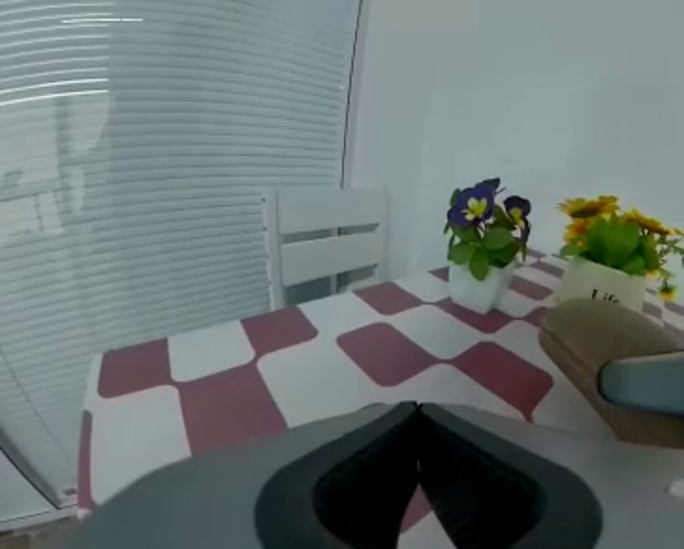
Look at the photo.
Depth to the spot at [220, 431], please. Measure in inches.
6.8
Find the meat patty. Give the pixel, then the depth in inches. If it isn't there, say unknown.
unknown
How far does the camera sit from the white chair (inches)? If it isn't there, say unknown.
29.0
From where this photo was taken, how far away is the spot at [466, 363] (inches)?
9.0
